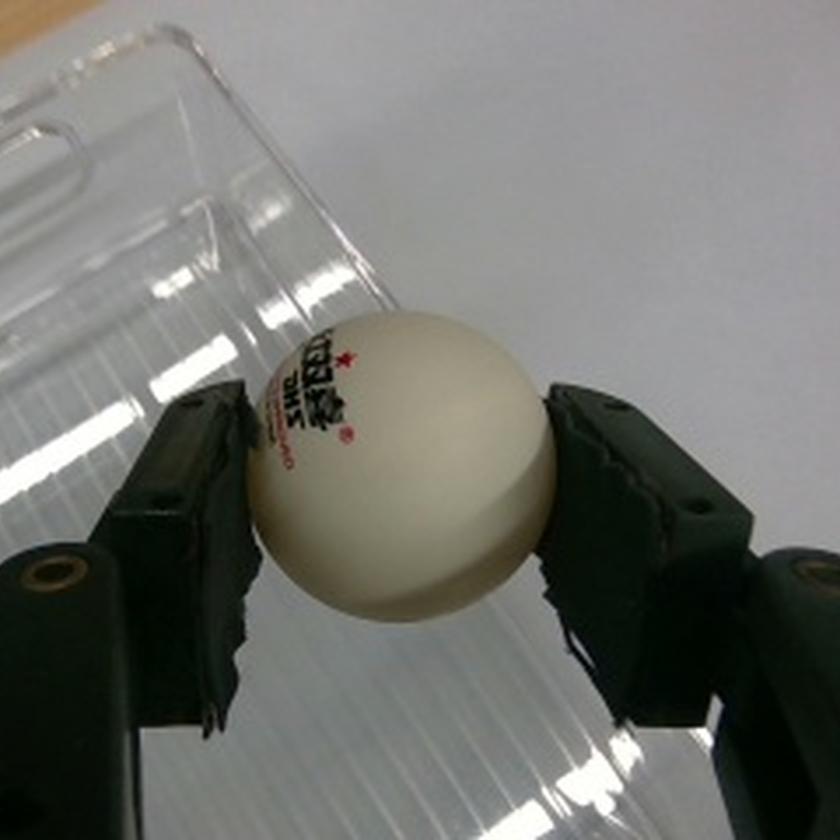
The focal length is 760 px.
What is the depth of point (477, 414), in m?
0.09
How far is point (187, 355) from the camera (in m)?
0.24
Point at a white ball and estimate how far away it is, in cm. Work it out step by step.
Position in the image: (404, 460)
Edge pixels: (260, 443), (550, 492)
Span in pixels = √((550 - 260)² + (492 - 443)²) = 294 px
Actual span ≈ 3.6 cm
Distance = focal length × actual span / span in pixels = 760 × 3.6 / 294 = 9.3 cm
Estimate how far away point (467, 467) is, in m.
0.09
